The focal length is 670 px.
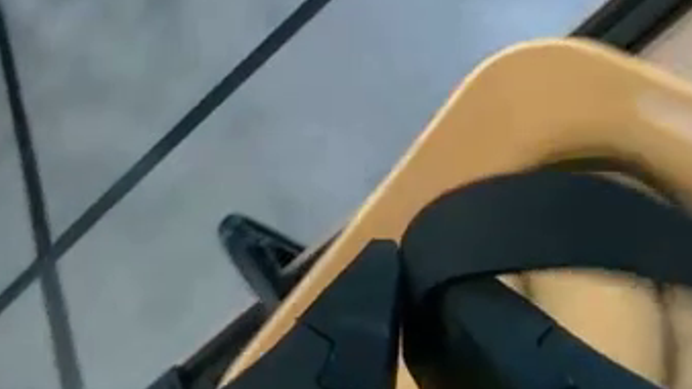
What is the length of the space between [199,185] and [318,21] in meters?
0.517

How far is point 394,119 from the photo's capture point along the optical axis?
143.2 centimetres

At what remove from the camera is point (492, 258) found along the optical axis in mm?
89

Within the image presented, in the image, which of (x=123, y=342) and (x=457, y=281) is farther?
(x=123, y=342)

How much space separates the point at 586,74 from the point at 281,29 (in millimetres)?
1598

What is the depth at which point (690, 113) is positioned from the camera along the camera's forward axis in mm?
207

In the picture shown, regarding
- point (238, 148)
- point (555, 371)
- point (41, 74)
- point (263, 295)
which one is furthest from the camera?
point (41, 74)

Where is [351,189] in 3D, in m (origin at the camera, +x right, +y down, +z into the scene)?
(0.011, -0.013, 1.419)

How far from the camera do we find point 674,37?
0.952 feet

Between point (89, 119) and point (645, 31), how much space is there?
6.613 ft

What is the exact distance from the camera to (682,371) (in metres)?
0.241

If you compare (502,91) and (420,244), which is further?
(502,91)

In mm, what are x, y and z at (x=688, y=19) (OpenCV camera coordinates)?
(153, -78, 289)

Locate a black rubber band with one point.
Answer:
(609, 220)

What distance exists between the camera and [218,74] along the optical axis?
1.819m

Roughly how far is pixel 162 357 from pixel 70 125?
955mm

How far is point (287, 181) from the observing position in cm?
152.5

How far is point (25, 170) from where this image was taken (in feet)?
7.001
